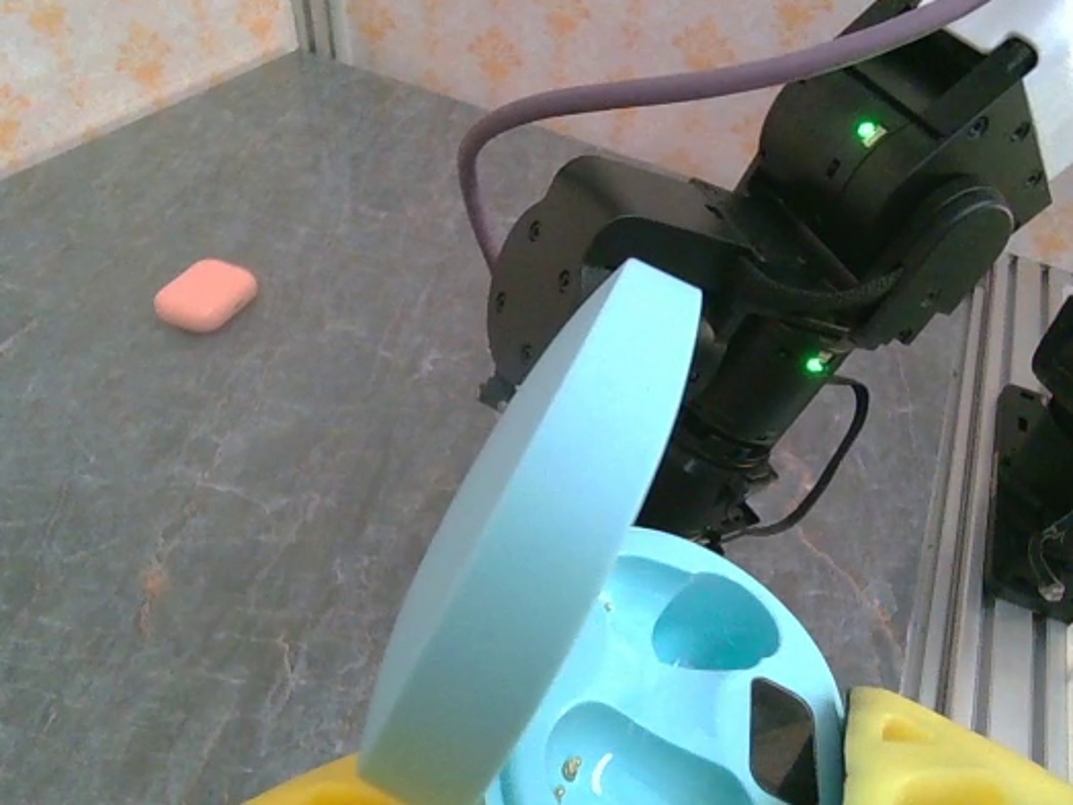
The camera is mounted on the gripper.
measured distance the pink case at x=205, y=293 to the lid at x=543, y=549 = 53.4 cm
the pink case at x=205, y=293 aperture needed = 6.2 cm
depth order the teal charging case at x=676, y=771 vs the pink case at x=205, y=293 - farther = the pink case
